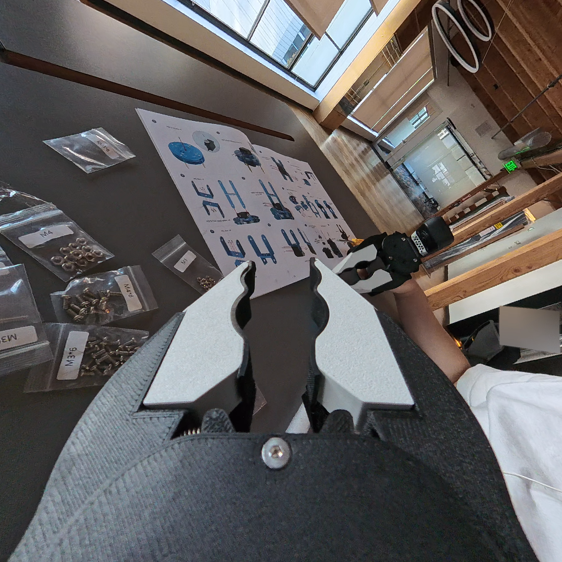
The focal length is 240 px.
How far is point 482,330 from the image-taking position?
2.552 meters

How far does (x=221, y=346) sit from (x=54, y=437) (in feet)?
0.453

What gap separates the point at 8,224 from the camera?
170mm

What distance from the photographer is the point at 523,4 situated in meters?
3.577

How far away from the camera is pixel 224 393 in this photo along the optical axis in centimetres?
6.9

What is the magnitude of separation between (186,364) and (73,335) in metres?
0.137

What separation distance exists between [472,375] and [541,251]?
2.307 m

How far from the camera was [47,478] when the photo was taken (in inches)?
5.04

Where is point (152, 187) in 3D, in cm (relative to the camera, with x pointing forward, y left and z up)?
(26.7, 14.0, 10.3)

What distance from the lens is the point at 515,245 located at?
4793 millimetres

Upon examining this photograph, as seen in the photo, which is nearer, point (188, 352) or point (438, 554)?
point (438, 554)

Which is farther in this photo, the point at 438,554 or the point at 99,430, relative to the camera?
the point at 99,430

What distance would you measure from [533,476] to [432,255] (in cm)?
498.7

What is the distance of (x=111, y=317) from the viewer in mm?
180

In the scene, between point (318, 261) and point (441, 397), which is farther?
point (318, 261)

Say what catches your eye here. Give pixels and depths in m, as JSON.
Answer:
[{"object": "printed instruction sheet", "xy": [245, 198], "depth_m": 0.356}]

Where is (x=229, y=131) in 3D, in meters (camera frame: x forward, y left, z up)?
(0.401, 0.085, 0.247)

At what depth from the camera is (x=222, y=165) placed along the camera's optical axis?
0.360 meters
